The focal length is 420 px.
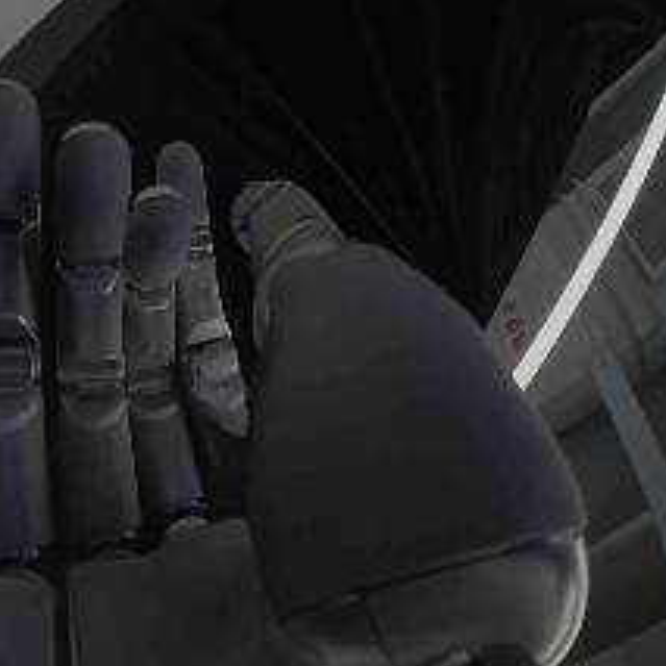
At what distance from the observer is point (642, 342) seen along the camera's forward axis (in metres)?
1.722

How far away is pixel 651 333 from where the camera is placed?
167.4cm

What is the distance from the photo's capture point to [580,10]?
0.935 m

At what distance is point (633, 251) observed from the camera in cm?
177.3
